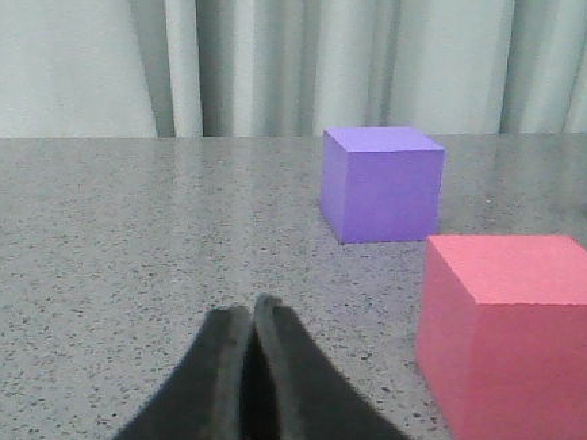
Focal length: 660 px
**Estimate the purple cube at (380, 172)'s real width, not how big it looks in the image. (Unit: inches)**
3.1

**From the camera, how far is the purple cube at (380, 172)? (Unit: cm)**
39.9

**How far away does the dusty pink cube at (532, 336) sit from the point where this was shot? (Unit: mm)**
226

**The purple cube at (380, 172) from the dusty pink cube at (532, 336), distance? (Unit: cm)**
18.4

